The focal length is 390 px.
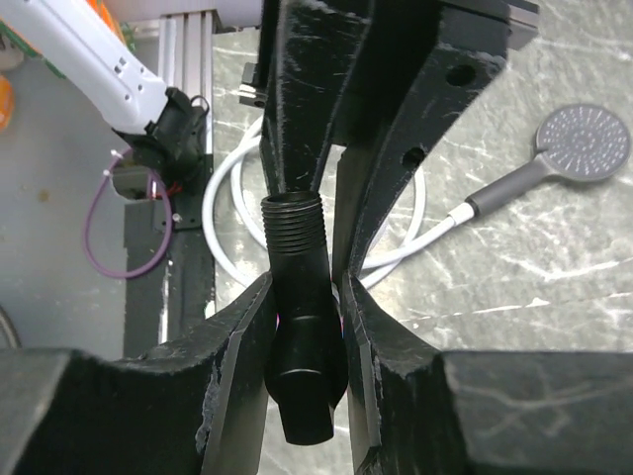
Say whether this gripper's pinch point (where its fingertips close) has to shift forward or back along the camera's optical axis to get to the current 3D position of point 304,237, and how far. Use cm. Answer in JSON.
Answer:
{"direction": "back", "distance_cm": 2.0}

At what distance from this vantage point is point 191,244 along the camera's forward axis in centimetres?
53.5

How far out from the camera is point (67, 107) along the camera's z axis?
0.616 meters

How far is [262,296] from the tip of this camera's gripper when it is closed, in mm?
35

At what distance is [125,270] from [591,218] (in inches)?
25.46

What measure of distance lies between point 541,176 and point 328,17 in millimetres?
532

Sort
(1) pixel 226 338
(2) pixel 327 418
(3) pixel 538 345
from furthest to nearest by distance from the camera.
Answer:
(3) pixel 538 345 → (2) pixel 327 418 → (1) pixel 226 338

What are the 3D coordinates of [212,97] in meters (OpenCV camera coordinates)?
(-0.178, -0.220, 0.617)

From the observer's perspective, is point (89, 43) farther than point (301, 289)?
Yes

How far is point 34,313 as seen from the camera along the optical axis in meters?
0.513

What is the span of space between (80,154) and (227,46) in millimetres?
294

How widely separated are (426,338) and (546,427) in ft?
1.600

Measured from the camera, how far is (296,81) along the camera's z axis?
0.110 m

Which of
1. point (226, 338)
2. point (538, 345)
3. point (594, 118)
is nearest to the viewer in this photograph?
point (226, 338)

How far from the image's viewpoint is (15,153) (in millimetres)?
592

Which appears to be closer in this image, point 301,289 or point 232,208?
point 301,289

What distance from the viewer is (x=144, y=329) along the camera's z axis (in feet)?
1.644

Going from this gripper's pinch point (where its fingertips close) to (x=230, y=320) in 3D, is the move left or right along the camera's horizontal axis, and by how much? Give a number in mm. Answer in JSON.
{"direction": "left", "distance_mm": 18}

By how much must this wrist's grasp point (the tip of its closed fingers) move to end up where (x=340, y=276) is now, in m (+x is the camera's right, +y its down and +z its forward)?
(0.012, -0.002, 0.006)

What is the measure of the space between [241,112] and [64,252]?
0.326 m

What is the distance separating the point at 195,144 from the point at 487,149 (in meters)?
0.426

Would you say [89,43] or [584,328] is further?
[584,328]

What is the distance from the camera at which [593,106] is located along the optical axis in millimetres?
545

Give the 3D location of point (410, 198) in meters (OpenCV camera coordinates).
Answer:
(0.123, -0.052, 0.552)

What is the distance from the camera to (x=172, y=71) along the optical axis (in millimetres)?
629

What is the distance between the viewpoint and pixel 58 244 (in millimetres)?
543

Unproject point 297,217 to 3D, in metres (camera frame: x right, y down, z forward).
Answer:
(-0.009, -0.006, 0.128)
